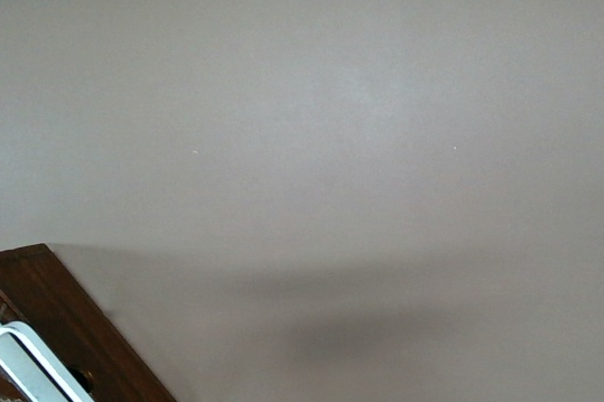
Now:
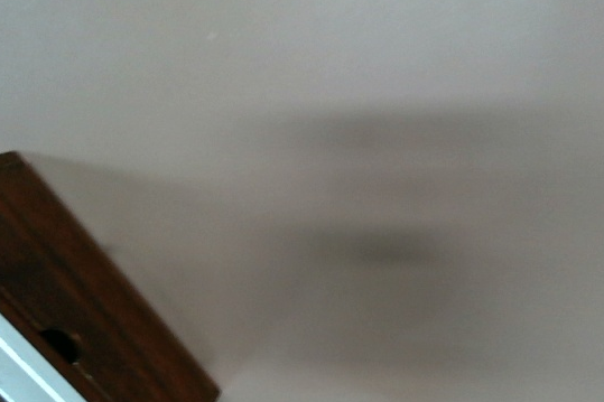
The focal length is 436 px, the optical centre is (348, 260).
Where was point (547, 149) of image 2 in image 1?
[421, 200]
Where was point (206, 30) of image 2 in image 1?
[190, 148]
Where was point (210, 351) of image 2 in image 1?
[194, 396]
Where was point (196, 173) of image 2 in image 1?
[183, 244]
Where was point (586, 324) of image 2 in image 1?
[481, 324]
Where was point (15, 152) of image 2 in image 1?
[43, 244]
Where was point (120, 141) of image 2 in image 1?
[126, 227]
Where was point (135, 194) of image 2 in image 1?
[135, 266]
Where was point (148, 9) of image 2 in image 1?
[151, 139]
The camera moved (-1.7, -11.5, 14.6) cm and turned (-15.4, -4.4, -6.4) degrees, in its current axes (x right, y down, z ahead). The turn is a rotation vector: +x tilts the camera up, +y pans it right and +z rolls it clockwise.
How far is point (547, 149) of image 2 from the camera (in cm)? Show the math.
Same point in image 1: (421, 200)
Lens distortion: small
With the camera's turn undone = (421, 200) rotated by (15.4, 4.4, 6.4) degrees = (477, 82)
Parallax in x = 477 - 547 = -70 px
Pixels from centre = 477 - 348 = 129 px
Depth = (focal length · move right - pixels from centre · move ahead) / parallax = (436 · (-1.7) - 129 · 14.6) / (-70) = (-741.2 - 1883.4) / (-70) = -2624.6 / (-70) = 37.5 cm
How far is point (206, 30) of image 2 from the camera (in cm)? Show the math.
Same point in image 1: (190, 148)
Lens distortion: small
With the camera's turn undone = (190, 148) rotated by (15.4, 4.4, 6.4) degrees = (232, -2)
Parallax in y = -2 - 30 = -32 px
Pixels from centre = -2 - 260 = -262 px
Depth = (focal length · move down - pixels from centre · move ahead) / parallax = (436 · (-11.5) - (-262) · 14.6) / (-32) = (-5014 - (-3825.2)) / (-32) = -1188.8 / (-32) = 37.1 cm
